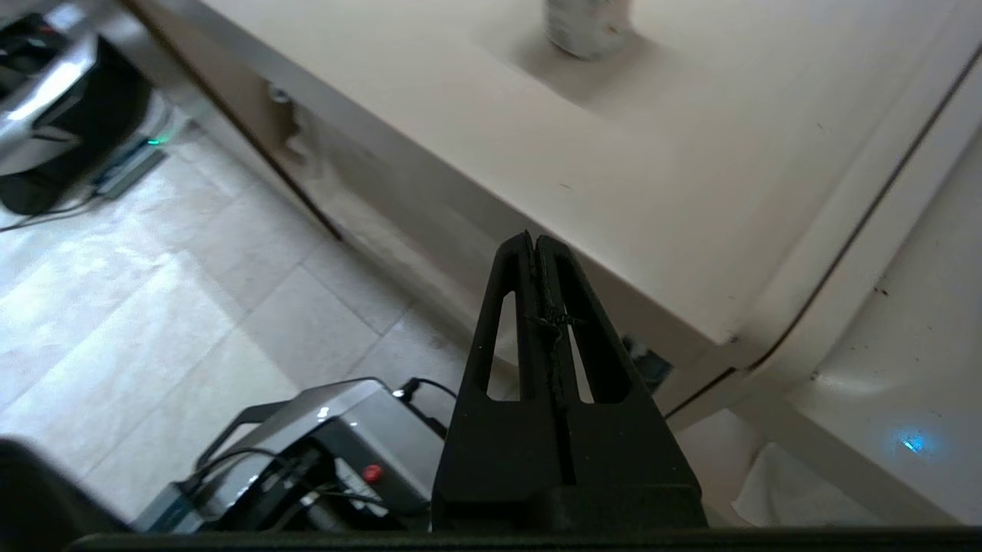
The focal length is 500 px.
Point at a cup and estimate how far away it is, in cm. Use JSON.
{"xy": [588, 30], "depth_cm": 26.7}
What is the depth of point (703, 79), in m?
0.278
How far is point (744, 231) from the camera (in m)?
0.236
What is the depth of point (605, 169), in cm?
26.3
